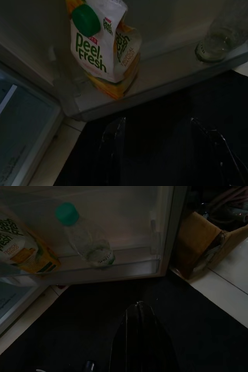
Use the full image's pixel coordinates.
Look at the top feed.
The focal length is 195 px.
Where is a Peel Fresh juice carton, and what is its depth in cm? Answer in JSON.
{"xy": [102, 48], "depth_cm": 20.7}
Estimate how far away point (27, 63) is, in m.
0.234
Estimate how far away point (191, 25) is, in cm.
39.5
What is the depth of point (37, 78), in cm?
28.1
